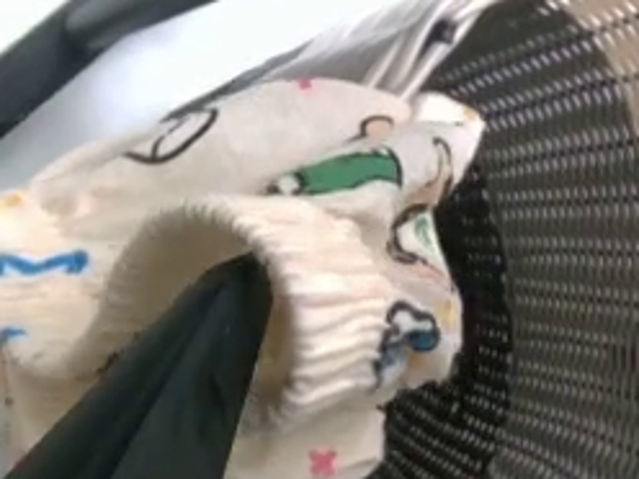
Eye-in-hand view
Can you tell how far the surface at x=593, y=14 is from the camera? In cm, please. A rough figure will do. roughly 45 centimetres
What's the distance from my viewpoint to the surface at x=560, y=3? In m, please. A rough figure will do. roughly 0.44 metres
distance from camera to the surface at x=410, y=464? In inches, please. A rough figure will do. roughly 26 inches
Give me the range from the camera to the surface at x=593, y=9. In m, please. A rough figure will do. roughly 0.44 metres
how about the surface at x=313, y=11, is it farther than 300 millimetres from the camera yes
